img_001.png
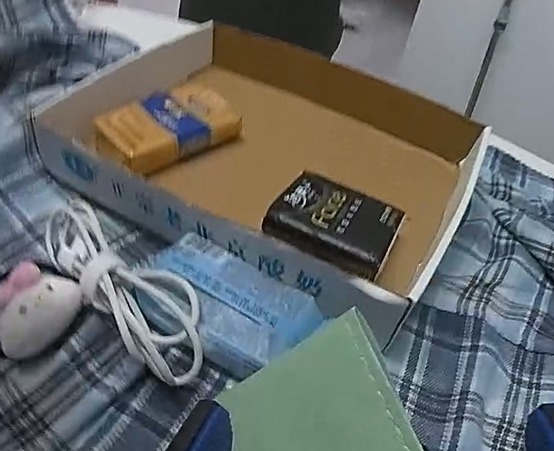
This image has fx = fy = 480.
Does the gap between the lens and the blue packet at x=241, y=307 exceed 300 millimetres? no
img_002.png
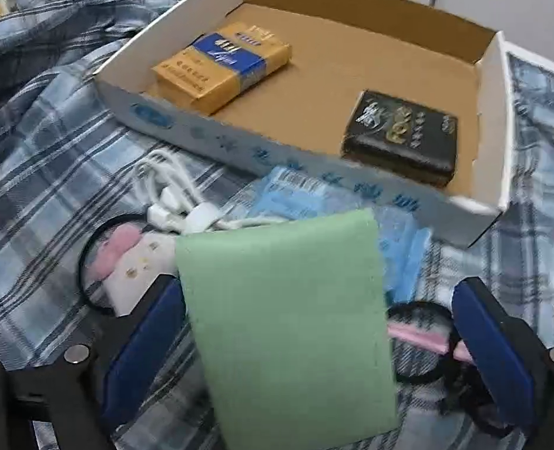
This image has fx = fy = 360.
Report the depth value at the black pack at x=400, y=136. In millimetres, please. 185 millimetres
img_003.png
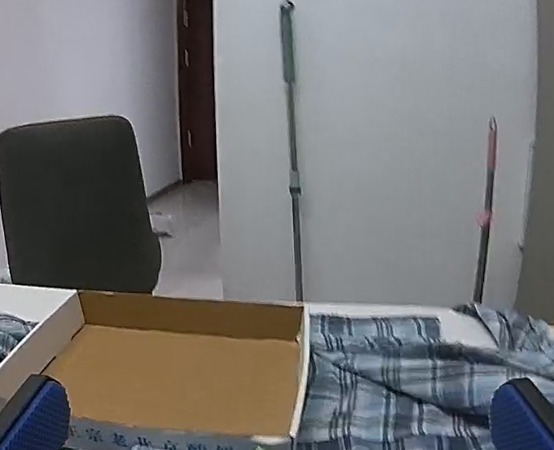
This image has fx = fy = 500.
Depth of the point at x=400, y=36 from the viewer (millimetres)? 1336 millimetres
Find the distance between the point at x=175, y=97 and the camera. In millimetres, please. 4284 millimetres
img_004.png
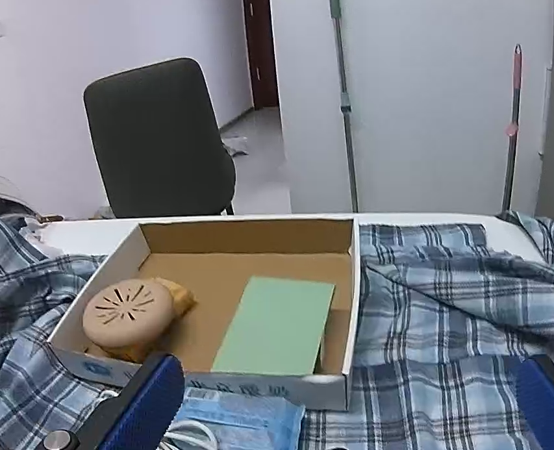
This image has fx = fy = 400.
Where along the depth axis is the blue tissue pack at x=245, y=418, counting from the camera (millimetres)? 224 millimetres
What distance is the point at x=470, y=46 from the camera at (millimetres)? 1102 millimetres
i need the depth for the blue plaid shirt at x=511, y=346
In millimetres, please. 258 millimetres
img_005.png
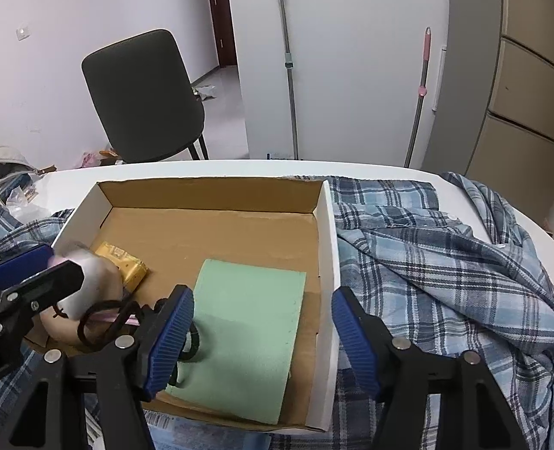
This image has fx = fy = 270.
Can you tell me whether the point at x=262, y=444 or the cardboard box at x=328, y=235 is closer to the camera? the point at x=262, y=444
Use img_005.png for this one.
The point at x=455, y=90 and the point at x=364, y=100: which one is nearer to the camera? the point at x=455, y=90
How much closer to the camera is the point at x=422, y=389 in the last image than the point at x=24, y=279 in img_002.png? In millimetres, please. 114 millimetres
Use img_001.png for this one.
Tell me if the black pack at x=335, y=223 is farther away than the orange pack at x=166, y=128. no
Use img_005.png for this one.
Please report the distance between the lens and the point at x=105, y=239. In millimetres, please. 234 millimetres
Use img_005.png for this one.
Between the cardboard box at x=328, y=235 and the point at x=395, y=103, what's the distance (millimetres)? 1172 millimetres
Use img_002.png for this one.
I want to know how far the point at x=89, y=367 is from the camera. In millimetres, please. 71 millimetres
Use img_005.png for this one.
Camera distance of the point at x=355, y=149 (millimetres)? 1293 millimetres
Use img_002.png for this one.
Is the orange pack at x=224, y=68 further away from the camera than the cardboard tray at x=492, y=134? yes
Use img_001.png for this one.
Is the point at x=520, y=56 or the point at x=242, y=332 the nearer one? the point at x=242, y=332
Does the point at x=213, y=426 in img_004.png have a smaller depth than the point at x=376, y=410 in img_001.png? no
